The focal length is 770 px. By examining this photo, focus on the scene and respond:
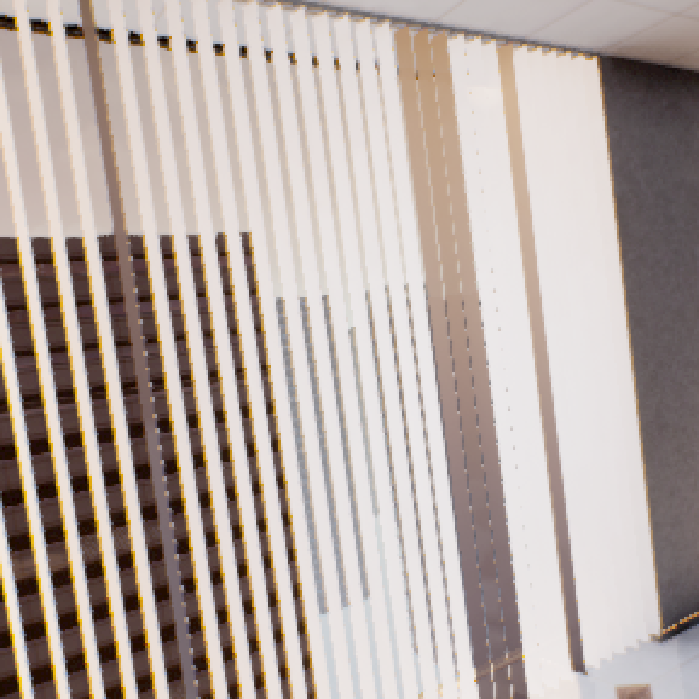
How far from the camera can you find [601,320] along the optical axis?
388 centimetres

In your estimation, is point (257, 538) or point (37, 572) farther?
point (257, 538)

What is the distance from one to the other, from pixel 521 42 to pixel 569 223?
98 cm

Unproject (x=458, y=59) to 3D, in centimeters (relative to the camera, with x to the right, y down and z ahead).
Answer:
(55, -136, 368)

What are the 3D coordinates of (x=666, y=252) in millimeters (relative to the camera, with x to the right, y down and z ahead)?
(1707, -512, 3910)

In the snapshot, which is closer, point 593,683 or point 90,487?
point 593,683

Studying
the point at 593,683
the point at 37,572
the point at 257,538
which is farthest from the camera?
the point at 257,538

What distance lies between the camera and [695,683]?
3247mm

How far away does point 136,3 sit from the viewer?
2.95 metres

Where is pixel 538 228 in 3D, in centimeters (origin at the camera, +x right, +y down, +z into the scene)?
(104, -64, 407)

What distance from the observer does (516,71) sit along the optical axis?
3901mm

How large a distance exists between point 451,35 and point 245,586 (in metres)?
62.4

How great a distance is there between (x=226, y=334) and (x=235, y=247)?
22.6 feet

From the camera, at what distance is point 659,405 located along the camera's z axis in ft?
12.5

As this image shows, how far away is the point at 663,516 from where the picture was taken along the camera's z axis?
3.79 m

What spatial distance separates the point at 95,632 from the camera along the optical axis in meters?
57.0

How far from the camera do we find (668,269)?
3911 mm

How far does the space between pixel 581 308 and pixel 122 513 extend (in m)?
58.1

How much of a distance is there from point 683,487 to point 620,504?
36cm

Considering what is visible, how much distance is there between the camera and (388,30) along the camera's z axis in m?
3.29

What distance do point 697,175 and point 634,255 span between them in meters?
0.73

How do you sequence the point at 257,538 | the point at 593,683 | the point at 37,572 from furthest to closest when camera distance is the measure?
the point at 257,538 > the point at 37,572 > the point at 593,683
